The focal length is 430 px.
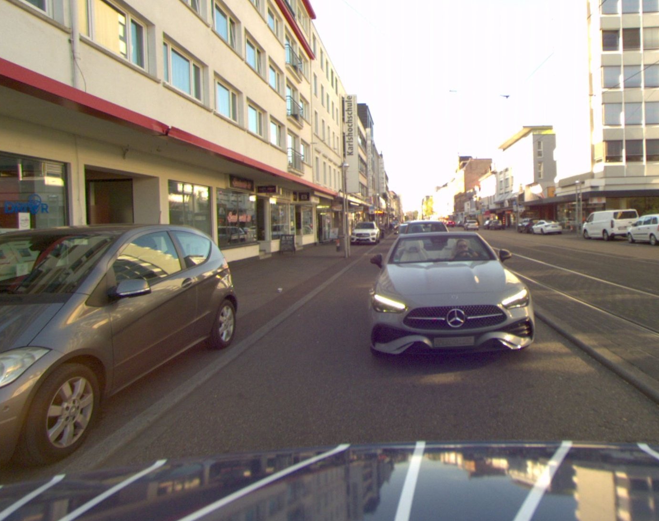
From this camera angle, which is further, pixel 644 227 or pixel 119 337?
pixel 644 227

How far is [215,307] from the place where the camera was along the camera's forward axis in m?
5.72

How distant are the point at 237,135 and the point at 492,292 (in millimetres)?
14523

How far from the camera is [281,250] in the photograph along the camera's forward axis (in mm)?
22347

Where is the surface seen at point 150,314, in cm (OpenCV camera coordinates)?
(-153, 47, 444)

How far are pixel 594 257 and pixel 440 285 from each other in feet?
43.3

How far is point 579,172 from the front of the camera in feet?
121

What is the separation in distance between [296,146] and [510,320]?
77.7 feet

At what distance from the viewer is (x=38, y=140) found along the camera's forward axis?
344 inches

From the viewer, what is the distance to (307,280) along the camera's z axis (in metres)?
13.4

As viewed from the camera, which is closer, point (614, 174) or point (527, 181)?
point (614, 174)

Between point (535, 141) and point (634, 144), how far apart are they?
68.2 feet

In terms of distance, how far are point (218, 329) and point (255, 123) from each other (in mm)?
15738

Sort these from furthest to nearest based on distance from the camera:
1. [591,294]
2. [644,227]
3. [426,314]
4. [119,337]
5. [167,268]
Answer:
1. [644,227]
2. [591,294]
3. [167,268]
4. [426,314]
5. [119,337]

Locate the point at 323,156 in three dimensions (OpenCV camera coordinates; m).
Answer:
(-0.10, -7.93, 33.13)

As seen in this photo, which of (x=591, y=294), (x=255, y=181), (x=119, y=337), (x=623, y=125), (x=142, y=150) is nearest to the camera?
(x=119, y=337)

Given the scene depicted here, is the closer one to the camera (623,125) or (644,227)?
(644,227)

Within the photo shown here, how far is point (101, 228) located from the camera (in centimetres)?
1329

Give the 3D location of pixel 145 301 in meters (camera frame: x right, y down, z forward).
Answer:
(-1.62, 0.36, 4.54)

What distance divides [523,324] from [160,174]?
10704mm

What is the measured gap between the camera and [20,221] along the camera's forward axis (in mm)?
8571

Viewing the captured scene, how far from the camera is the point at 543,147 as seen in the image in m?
51.6

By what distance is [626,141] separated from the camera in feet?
104
